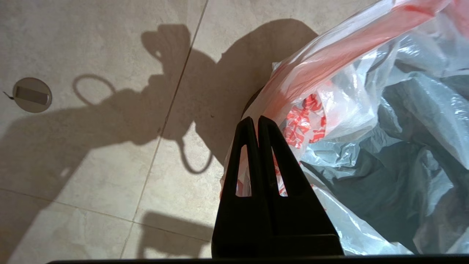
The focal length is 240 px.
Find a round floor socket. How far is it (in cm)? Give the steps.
Pixel: (31, 91)
Endpoints: (30, 111), (34, 78)
Size in pixels = √((34 - 30)² + (111 - 78)²) = 33 px
Actual size ≈ 5.8 cm
Distance = focal length · actual size / size in pixels = 240 · 5.8 / 33 = 42.2 cm
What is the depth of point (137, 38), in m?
0.404
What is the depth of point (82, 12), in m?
0.385
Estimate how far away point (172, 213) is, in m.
0.477
